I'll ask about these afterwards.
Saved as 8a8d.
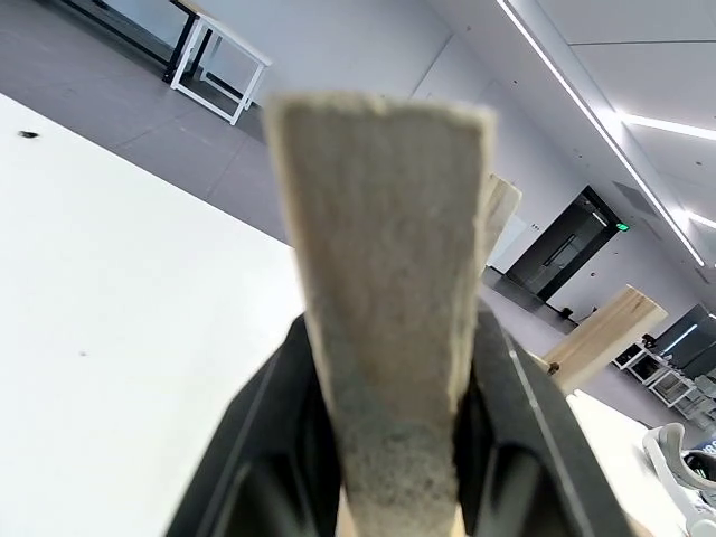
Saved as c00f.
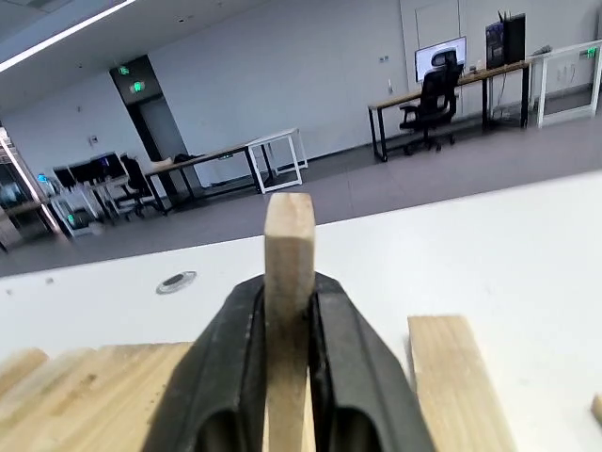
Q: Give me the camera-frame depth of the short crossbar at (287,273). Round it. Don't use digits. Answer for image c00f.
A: Three inches
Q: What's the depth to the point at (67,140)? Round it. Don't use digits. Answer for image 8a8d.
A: Fifteen inches
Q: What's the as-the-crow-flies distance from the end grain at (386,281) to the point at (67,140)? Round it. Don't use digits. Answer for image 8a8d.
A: Twenty inches
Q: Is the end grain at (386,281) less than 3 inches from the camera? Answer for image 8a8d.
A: Yes
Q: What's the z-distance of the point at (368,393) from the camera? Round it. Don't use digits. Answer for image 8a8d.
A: Two inches
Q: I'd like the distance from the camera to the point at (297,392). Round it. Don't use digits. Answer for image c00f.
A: Three inches
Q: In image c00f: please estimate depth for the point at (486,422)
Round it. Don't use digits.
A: Five inches
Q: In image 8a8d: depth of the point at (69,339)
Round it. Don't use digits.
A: Nine inches
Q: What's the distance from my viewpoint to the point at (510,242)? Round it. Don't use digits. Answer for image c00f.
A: Twelve inches
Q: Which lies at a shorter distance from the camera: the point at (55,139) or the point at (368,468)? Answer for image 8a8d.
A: The point at (368,468)
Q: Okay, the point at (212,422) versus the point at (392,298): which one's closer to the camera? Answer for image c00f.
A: The point at (212,422)
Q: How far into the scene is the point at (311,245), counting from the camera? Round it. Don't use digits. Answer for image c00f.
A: Three inches
